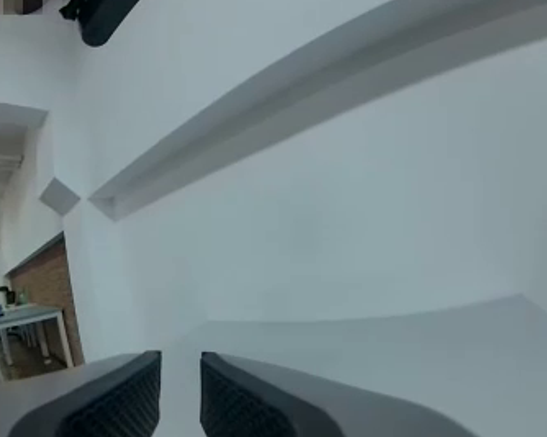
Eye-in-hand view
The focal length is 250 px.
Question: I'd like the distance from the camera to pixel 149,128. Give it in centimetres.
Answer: 88.6

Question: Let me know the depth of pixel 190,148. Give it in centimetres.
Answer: 98.0

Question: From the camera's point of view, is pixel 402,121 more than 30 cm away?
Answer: Yes.

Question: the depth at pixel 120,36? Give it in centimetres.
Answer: 100.1

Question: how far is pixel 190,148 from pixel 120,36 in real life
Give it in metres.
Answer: 0.828

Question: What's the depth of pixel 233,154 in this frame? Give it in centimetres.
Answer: 90.4

